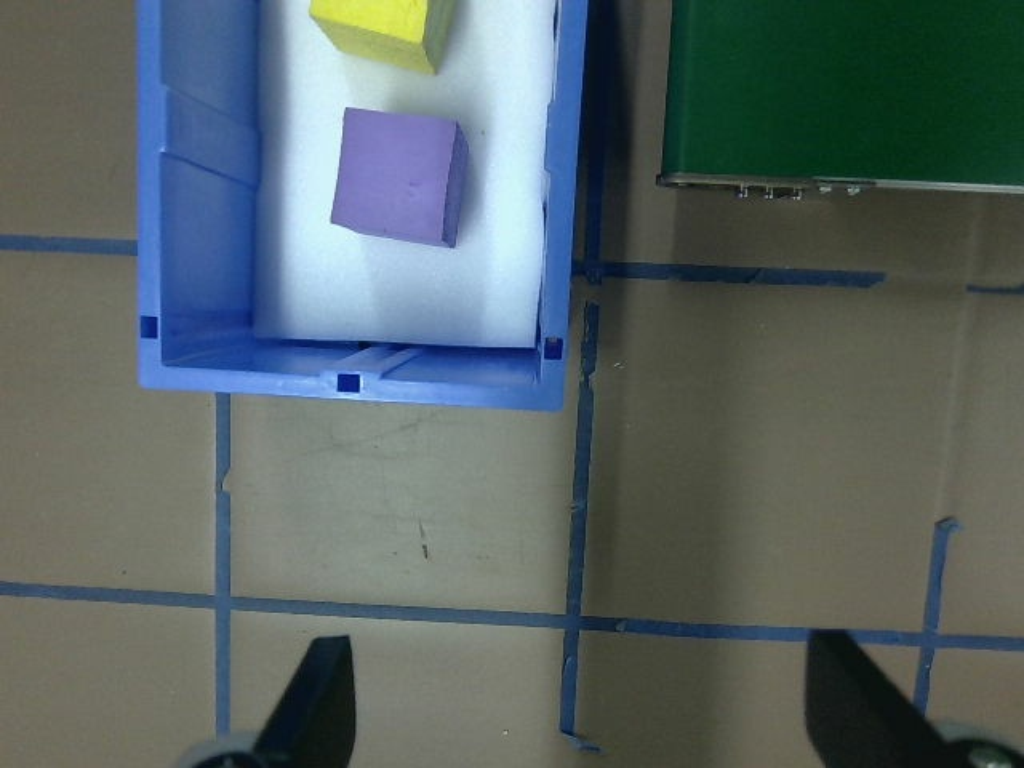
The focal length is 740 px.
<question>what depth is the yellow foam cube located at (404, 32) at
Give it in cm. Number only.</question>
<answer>36.2</answer>
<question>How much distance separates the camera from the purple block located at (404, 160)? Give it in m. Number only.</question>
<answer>0.369</answer>
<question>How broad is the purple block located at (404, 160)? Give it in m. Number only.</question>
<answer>0.065</answer>
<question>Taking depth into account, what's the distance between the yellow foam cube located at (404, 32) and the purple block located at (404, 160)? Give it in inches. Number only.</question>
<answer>2.4</answer>
